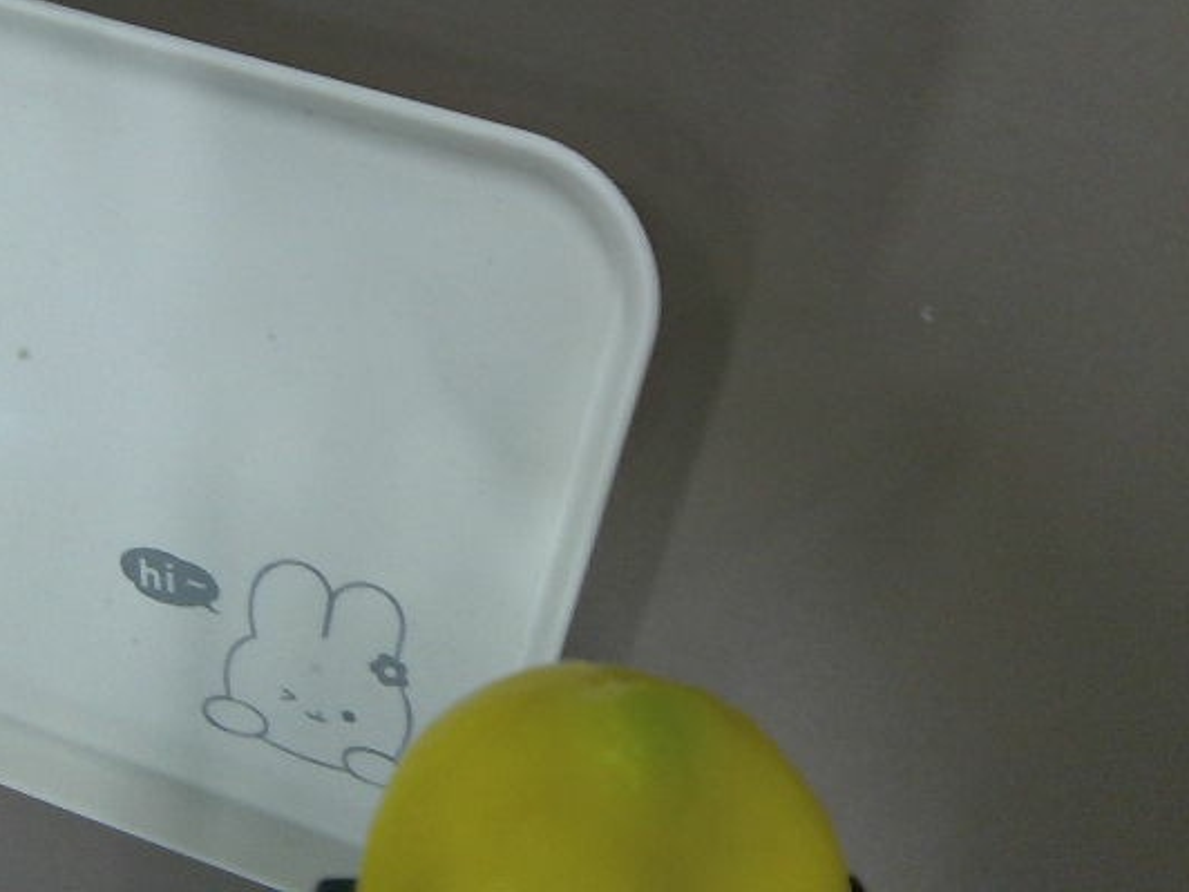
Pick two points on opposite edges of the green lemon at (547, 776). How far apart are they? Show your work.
Physical size ≈ 5.4 cm
Edge pixels: (394, 776), (798, 776)
Size in the image = 798 − 394 = 404 px
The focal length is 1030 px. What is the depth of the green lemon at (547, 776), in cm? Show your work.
Depth = focal length × physical size ÷ size in the image = 1030 × 5.4 ÷ 404 = 13.8 cm
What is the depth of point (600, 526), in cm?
24.1
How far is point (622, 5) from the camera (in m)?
0.201
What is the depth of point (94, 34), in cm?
22.8
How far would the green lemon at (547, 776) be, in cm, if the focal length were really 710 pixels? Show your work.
Depth = focal length × physical size ÷ size in the image = 710 × 5.4 ÷ 404 = 9.5 cm
